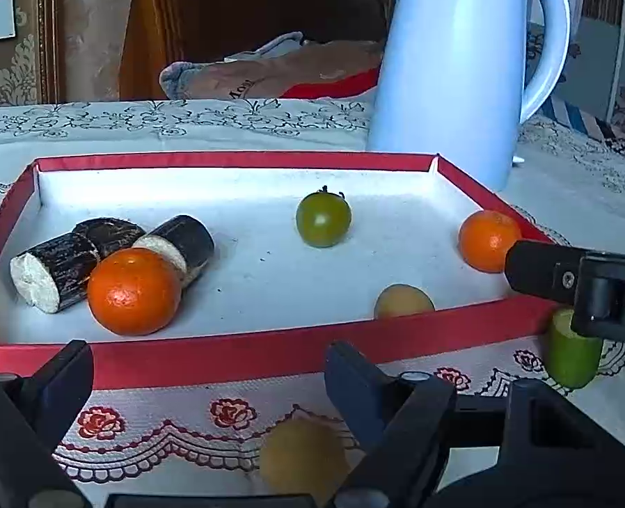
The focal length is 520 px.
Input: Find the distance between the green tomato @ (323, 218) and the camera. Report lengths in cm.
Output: About 31.4 centimeters.
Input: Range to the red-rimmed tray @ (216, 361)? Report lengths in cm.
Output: About 20.3 centimeters.
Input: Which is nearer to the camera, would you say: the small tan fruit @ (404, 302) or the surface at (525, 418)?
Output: The surface at (525, 418).
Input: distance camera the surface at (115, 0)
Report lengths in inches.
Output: About 43.3 inches.
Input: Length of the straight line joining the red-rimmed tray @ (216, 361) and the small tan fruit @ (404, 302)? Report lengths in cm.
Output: About 9.5 centimeters.
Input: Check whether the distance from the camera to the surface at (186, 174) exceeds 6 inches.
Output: Yes.
